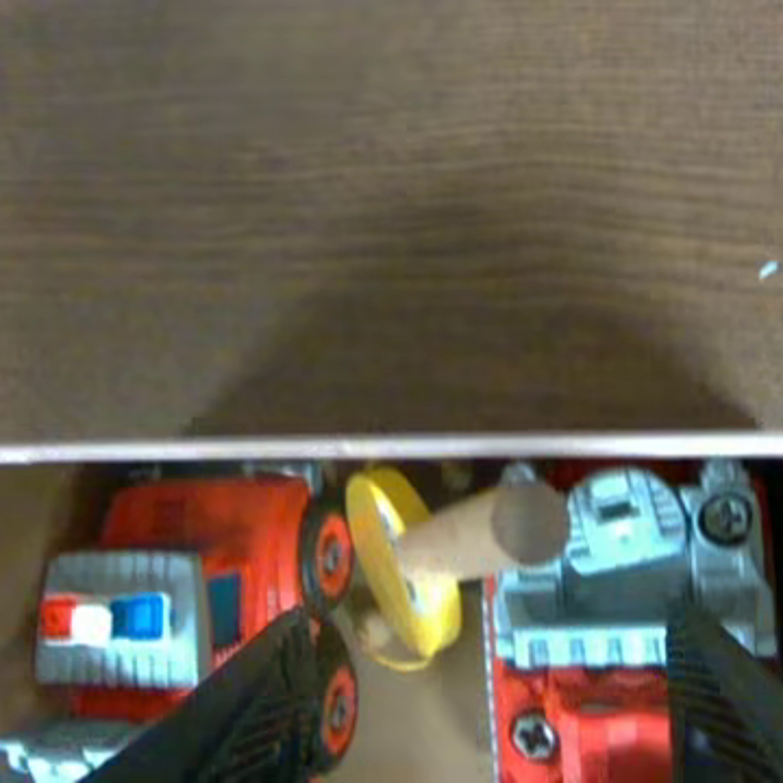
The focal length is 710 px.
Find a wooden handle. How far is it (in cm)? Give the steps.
Location: (499, 531)
Endpoints: (473, 496), (492, 572)
Apparent span = √((492 − 473)² + (572 − 496)²) = 78 px
Real span ≈ 1.4 cm
Depth = focal length × real span / apparent span = 710 × 1.4 / 78 = 12.7 cm
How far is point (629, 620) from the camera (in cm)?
13.7
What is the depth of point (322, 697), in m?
0.189
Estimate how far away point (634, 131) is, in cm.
20.8
